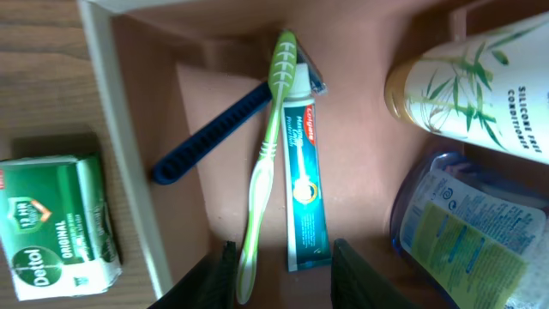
If the image were spun a whole turn in its own plane, would the green packet seen at 57,243 lie to the right or left of the toothpaste cap seen at 300,91? Answer: left
To touch the toothpaste cap seen at 300,91 and then the green packet seen at 57,243, should the gripper travel to the left or right? Answer: left
A graduated filter darkens the photo progressively toward its top edge. Which of the toothpaste cap seen at 300,91 or the green packet seen at 57,243 gets darkened more? Answer: the toothpaste cap
